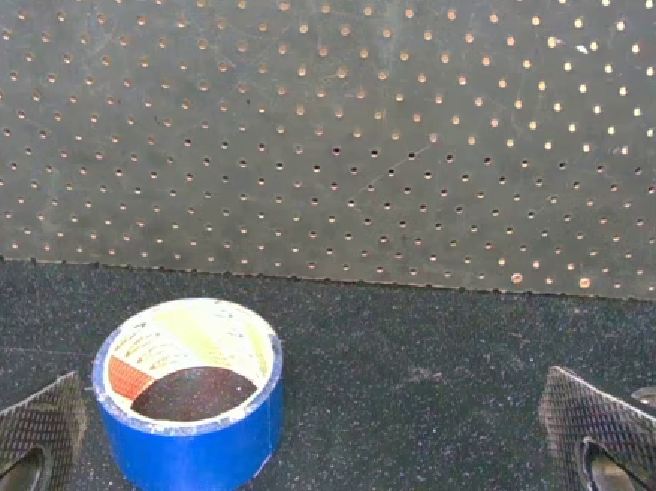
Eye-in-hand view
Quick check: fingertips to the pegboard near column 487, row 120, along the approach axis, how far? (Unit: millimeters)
Roughly 247 mm.

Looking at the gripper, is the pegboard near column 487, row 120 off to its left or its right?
Right.

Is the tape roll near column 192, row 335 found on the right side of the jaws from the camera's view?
No.

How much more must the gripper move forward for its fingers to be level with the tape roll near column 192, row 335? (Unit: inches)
Roughly 5.8 in.

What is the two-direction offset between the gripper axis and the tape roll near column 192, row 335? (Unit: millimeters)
74 mm left and 117 mm down.

